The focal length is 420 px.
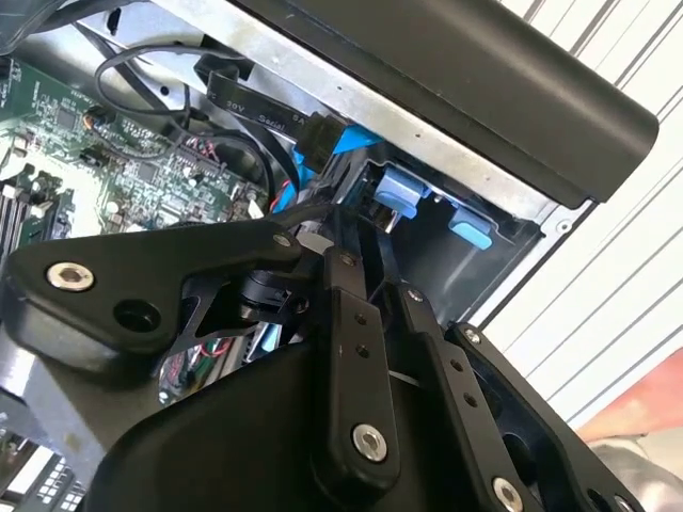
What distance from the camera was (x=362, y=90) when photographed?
0.13 m

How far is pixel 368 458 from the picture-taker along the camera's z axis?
0.215ft

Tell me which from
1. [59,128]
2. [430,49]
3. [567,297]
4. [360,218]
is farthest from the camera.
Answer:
[567,297]

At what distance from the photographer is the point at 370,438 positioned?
6.9 cm

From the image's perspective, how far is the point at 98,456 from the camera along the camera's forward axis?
0.06m

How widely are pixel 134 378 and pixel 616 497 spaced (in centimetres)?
9.4

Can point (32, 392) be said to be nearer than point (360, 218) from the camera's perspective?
Yes

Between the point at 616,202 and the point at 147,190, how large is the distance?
34.4 centimetres

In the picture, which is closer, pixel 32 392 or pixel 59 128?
pixel 32 392

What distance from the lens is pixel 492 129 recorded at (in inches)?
5.12

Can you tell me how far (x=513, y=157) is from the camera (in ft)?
0.44

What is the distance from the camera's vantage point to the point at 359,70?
0.12 m

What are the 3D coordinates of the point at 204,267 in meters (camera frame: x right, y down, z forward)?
(-0.029, 0.003, 0.090)

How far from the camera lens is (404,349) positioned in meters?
0.11

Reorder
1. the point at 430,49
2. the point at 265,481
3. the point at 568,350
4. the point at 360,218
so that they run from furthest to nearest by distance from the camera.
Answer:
the point at 568,350 → the point at 360,218 → the point at 430,49 → the point at 265,481

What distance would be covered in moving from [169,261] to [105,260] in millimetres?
12

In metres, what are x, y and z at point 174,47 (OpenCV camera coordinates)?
(-0.073, -0.091, 0.185)

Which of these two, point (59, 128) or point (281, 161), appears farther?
point (59, 128)

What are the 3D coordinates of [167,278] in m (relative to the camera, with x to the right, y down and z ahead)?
(-0.033, 0.005, 0.081)

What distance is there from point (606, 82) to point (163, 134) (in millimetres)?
260

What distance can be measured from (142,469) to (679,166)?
0.37 meters

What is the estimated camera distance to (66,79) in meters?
0.28

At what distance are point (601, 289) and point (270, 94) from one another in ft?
1.01
